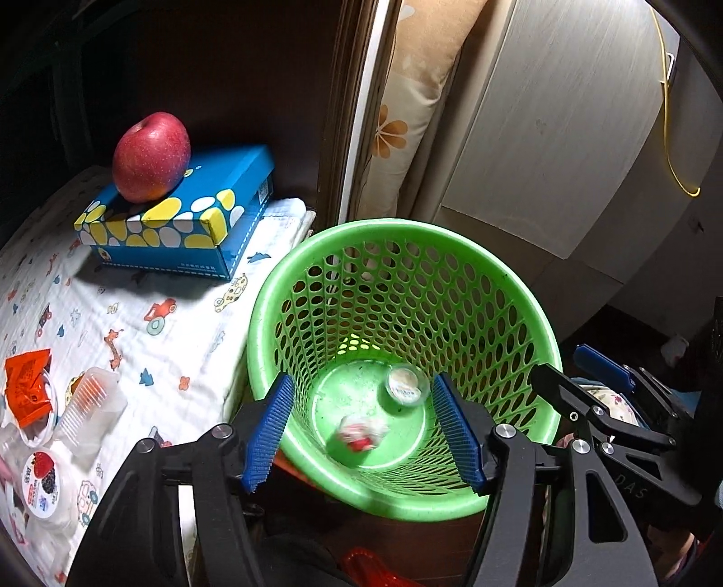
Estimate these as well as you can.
Comparing the table near (149, 352) and the spot at (487, 388), the smaller distance from the camera belongs to the table near (149, 352).
Comparing the green bin near (270, 316) and the spot at (543, 145), the smaller distance from the camera belongs to the green bin near (270, 316).
Comparing the spot at (404, 536) and the spot at (237, 180), the smaller distance from the camera belongs to the spot at (237, 180).
Comparing the spot at (183, 438) and the spot at (244, 419), the smaller distance from the camera belongs to the spot at (244, 419).
The spot at (183, 438) and the green bin near (270, 316) sit about 123 mm from each other.
As far as I can tell, the spot at (177, 204) is 197 mm from the camera.
